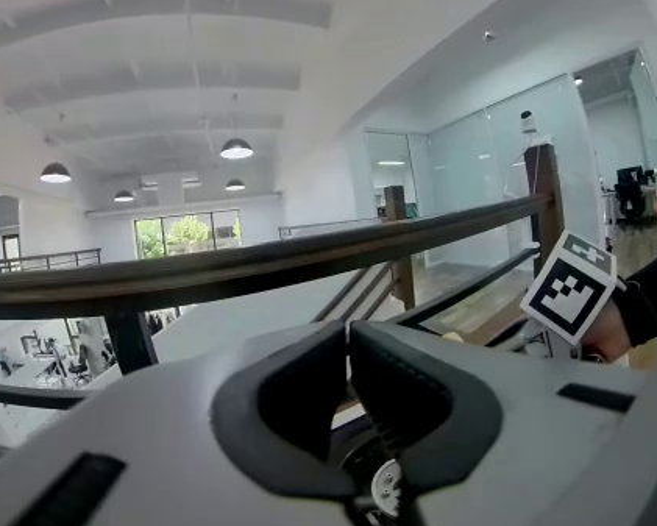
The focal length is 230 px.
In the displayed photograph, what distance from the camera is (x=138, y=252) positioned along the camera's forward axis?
5.535 metres

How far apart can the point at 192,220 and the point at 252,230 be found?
157.2cm

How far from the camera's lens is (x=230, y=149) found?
3.092 m

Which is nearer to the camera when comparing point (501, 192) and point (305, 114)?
point (501, 192)

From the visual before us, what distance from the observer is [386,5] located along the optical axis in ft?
4.135

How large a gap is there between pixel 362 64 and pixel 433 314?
97.15 inches

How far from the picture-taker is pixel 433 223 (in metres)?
0.525

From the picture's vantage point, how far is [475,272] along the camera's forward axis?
320.5cm

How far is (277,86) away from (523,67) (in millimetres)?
3847

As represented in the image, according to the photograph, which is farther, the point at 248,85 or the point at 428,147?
the point at 428,147

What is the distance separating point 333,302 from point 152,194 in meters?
5.933

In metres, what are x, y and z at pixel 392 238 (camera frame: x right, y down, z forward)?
(0.133, -0.049, 0.477)

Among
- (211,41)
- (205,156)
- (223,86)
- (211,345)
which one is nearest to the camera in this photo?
(211,345)

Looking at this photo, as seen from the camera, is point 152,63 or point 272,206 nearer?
point 152,63

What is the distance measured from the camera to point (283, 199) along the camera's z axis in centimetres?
603.9

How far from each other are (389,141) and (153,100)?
14.054ft

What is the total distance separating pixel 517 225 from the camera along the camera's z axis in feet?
8.670

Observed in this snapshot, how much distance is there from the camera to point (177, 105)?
131.49 inches

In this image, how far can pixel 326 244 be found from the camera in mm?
428

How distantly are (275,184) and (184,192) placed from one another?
2344mm

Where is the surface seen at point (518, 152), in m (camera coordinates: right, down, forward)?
(2.512, -1.340, 2.290)

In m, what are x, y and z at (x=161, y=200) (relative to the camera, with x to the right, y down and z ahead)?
(-4.123, -1.335, 5.047)

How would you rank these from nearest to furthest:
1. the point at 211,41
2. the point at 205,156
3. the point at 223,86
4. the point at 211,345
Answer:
the point at 211,345 → the point at 211,41 → the point at 223,86 → the point at 205,156
